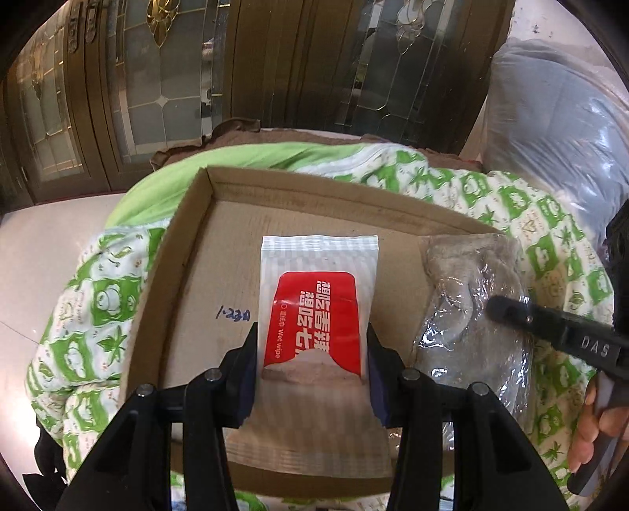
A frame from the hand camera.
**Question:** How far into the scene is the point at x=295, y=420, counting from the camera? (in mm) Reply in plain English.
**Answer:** Close to 83 mm.

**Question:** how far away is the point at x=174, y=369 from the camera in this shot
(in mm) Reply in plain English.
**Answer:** About 131 mm.

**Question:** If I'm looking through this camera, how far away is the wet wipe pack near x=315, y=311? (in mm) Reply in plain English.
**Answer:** It's roughly 106 mm from the lens.

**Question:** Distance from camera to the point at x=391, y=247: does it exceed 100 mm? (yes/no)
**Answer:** yes

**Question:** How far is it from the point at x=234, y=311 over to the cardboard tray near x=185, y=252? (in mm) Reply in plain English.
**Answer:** Estimated: 56 mm.

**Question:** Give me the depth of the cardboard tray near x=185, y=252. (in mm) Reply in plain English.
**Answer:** Somewhere near 157 mm.

